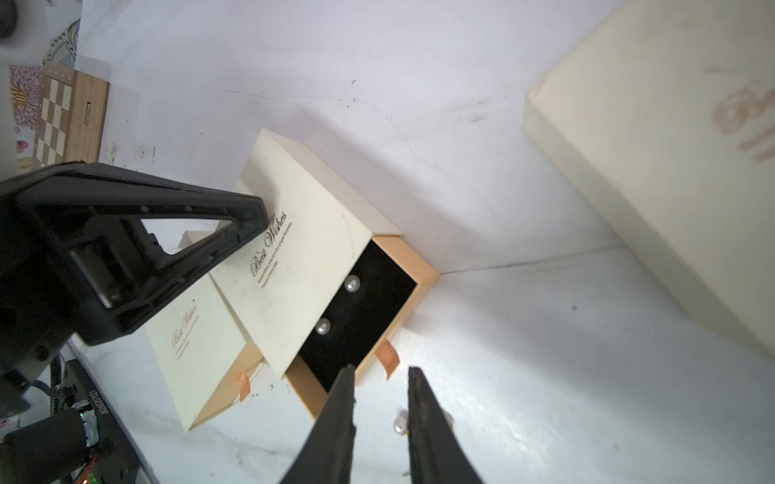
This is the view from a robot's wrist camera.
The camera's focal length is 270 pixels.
Input: How much should the hand move in the plane normal to the approach direction to point right at the jewelry box located at (x=310, y=234), in metres? Round it.
Output: Left: 0.04 metres and up: 0.03 metres
Input: Compute the distance along the gripper's forward axis from the finger tips to the jewelry box located at (x=310, y=234). I need it in metres. Round it.
Output: 0.06 metres
